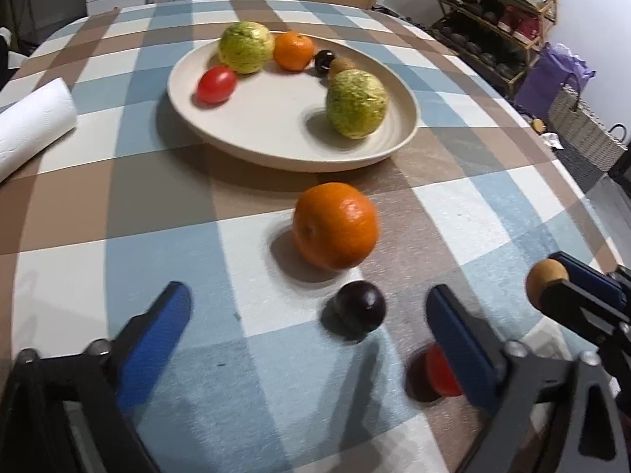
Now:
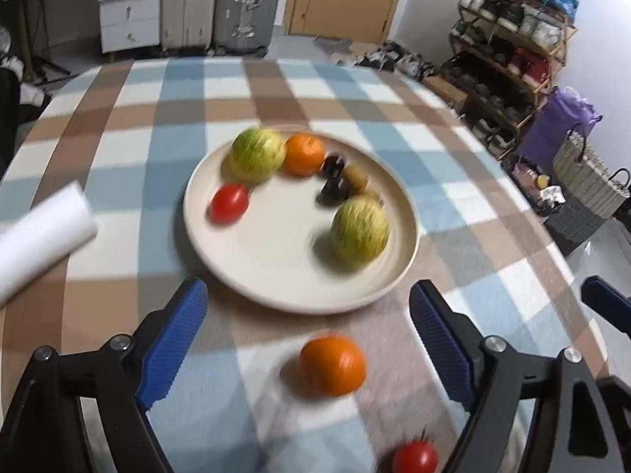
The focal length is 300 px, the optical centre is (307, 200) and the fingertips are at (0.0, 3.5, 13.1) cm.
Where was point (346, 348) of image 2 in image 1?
[350, 193]
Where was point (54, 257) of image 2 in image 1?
[29, 153]
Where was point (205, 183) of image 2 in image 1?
[192, 73]
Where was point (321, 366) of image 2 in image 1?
[320, 210]
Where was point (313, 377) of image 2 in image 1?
[310, 227]
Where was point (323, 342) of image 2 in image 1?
[321, 188]
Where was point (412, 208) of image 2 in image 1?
[410, 93]
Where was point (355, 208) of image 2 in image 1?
[349, 74]
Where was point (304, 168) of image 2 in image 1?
[294, 61]
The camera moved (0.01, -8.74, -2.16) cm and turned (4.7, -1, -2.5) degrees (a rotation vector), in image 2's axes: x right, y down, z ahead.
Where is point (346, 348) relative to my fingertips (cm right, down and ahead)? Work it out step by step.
Match in image 1: (350, 193)
Lens distortion: too large to triangulate
Estimated depth ≈ 17.8 cm
Right of the camera ≈ 2.5 cm
Down from the camera ≈ 9.6 cm
Offset = (right, down, depth) − fingertips = (2.5, 9.6, 17.8) − (0.0, 3.5, 13.1) = (2.5, 6.1, 4.7) cm
Would the fingertips close on that exact spot? no
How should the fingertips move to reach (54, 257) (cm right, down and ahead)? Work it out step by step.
Match in image 1: (29, 153)
Lens distortion: too large to triangulate
Estimated depth ≈ 19.2 cm
Right of the camera ≈ -22.5 cm
Down from the camera ≈ 5.0 cm
Offset = (right, down, depth) − fingertips = (-22.5, 5.0, 19.2) − (0.0, 3.5, 13.1) = (-22.5, 1.5, 6.1) cm
Would the fingertips close on that exact spot? no
